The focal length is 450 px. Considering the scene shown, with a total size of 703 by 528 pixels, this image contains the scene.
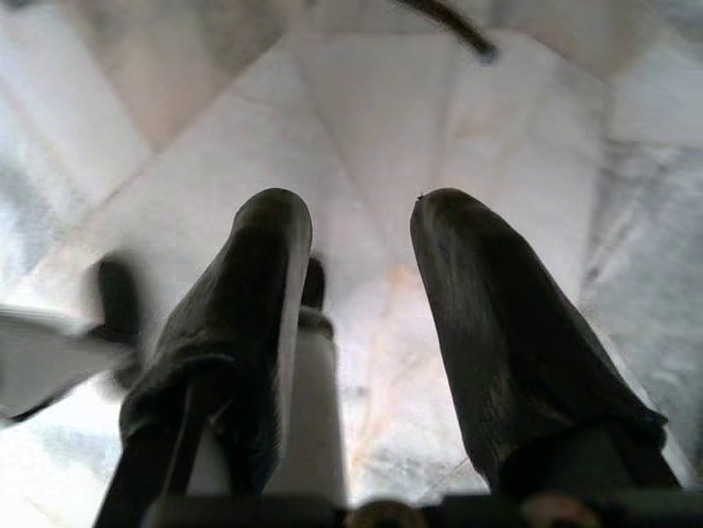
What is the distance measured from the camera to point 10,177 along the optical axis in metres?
0.610

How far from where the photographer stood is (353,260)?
650mm

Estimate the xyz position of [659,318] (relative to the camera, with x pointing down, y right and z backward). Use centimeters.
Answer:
(9.9, 49.0, -70.0)

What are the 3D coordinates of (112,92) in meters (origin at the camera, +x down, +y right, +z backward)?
(-0.226, -0.330, -0.611)

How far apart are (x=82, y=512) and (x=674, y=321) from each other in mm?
960

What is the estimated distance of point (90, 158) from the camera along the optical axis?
61.4 cm

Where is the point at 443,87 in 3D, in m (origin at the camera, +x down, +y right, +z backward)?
(-0.244, 0.133, -0.640)

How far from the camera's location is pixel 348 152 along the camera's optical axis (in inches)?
25.11

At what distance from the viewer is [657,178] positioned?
0.683 m

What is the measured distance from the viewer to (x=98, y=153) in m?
0.614

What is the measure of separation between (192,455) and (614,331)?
76.8 centimetres

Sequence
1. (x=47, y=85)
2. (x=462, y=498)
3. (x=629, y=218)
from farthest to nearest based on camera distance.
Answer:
(x=629, y=218) → (x=47, y=85) → (x=462, y=498)

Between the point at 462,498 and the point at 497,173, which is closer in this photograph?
the point at 462,498

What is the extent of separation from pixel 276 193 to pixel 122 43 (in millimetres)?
656

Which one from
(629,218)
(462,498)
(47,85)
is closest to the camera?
(462,498)

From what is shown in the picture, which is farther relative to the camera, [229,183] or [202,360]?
[229,183]

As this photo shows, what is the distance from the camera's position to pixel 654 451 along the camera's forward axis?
0.075 m

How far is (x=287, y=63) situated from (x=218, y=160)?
0.167 m

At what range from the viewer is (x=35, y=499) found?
654 mm

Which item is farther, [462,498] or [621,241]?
[621,241]

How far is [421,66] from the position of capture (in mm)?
635

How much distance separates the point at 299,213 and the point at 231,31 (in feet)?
2.047

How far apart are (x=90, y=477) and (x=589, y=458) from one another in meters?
0.777
